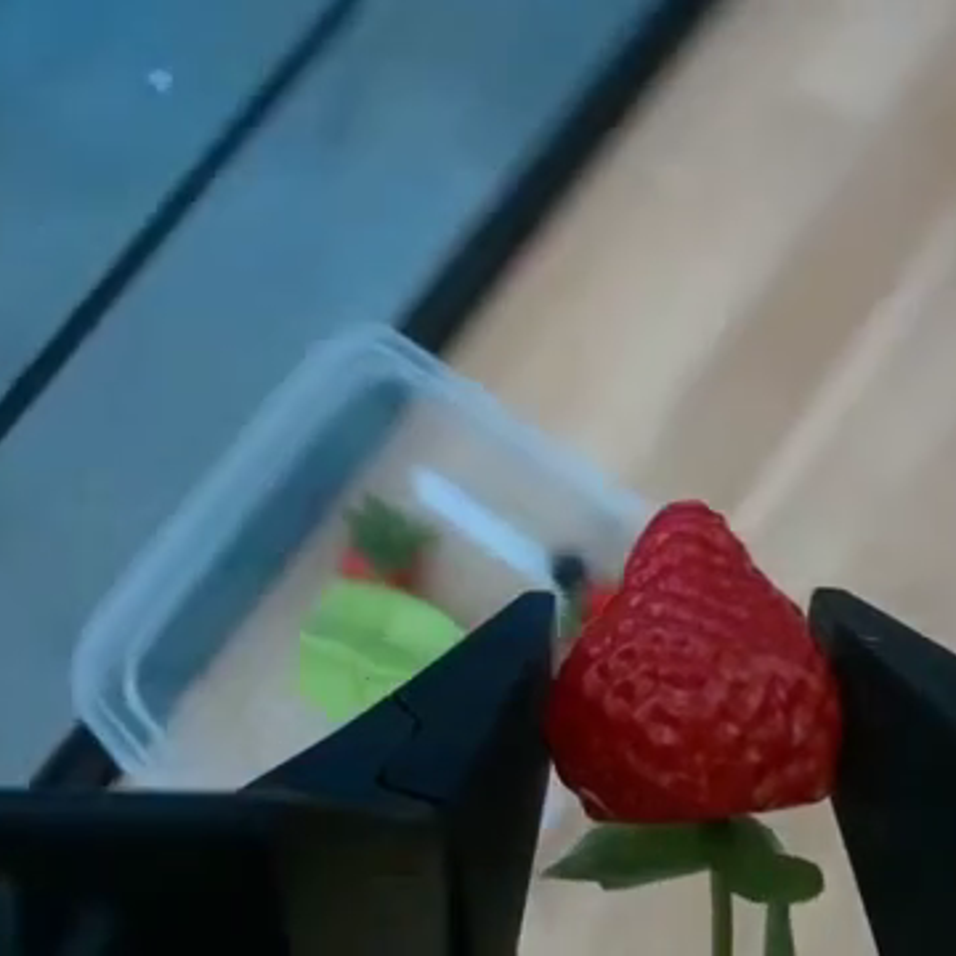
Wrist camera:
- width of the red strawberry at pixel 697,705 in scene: 2.7 cm.
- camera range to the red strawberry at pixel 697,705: 8.3 cm.
